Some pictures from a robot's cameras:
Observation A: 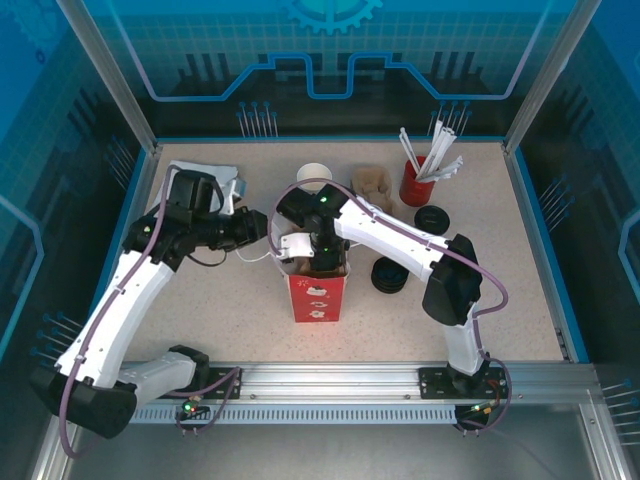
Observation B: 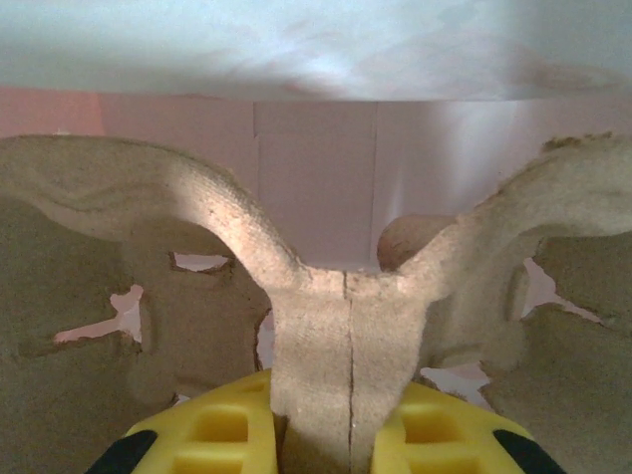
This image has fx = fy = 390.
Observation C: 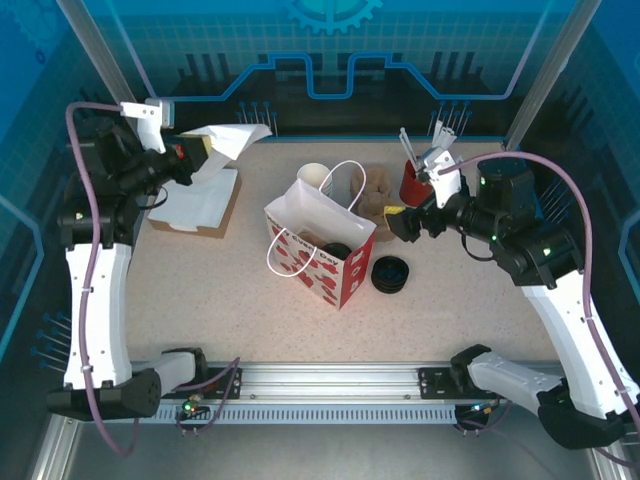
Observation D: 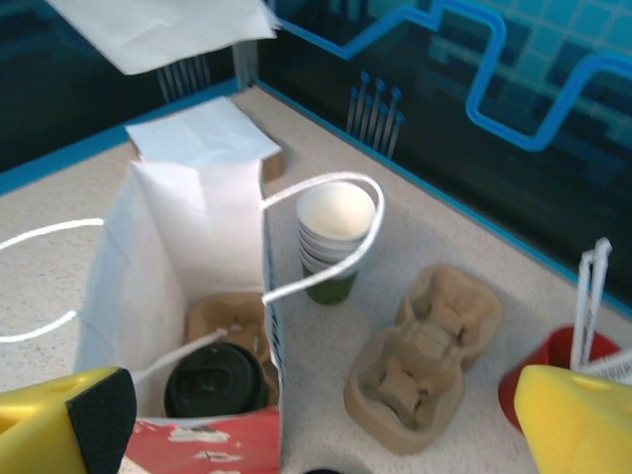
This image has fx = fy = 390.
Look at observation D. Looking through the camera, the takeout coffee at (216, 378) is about 34.2 cm away.
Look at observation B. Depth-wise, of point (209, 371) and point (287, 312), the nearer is point (287, 312).
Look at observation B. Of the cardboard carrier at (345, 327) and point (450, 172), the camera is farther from point (450, 172).
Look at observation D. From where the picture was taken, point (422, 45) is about 61.4 cm away.
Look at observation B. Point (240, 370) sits 10.7 cm from the camera.
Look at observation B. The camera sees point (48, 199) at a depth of 7.0 cm.
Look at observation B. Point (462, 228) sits 6.1 cm from the camera.
